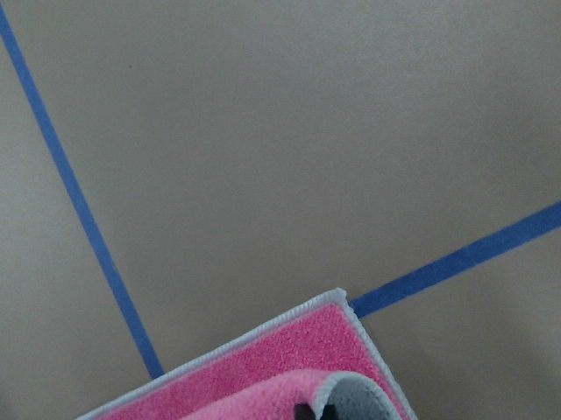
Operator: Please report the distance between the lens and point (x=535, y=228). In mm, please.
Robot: 183 mm
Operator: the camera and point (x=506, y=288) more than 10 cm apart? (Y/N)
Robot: Y
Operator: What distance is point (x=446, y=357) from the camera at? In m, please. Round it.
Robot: 0.19 m
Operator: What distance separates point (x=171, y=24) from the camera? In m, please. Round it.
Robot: 0.24 m
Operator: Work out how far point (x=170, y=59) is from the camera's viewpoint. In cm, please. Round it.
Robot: 24 cm
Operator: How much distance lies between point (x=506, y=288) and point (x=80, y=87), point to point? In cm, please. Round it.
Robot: 27 cm
